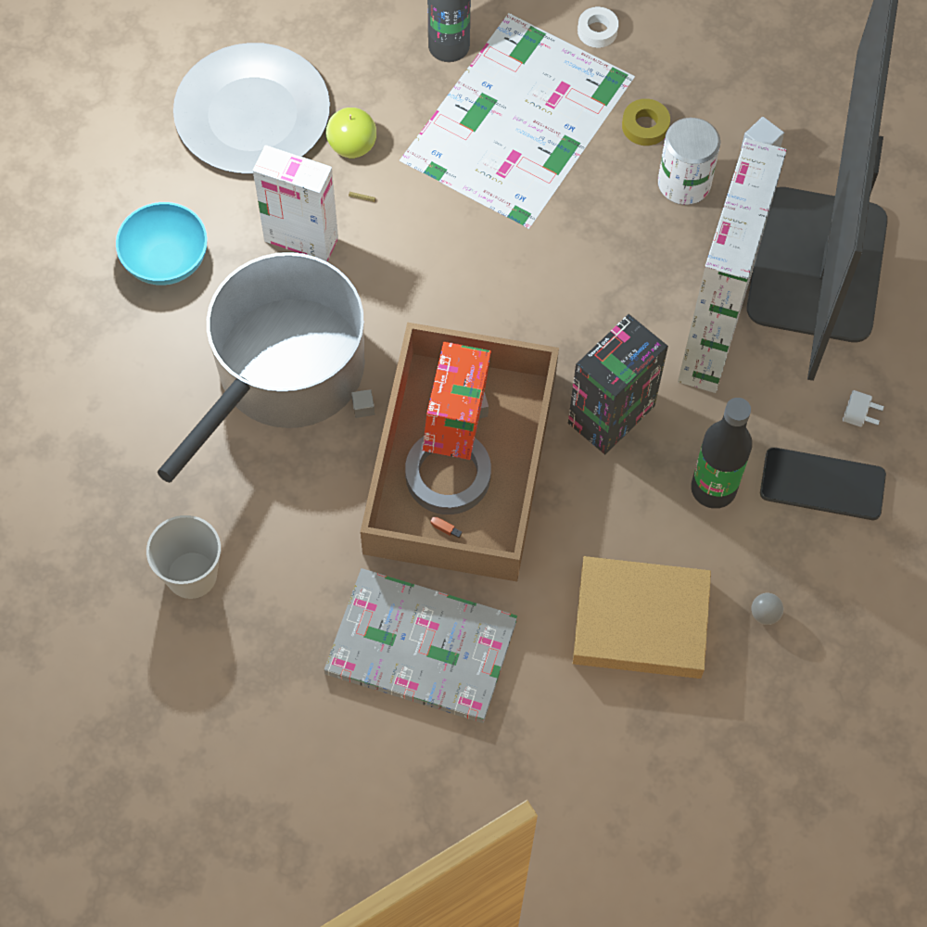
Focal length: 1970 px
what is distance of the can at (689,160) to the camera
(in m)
I'd estimate 2.62 m.
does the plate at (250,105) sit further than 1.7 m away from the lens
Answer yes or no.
Yes.
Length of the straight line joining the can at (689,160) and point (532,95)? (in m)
Around 0.29 m.
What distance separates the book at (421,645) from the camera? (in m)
About 2.43 m from the camera.
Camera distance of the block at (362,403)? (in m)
Close to 2.56 m.
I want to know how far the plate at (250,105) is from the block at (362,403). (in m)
Roughly 0.51 m in a straight line.
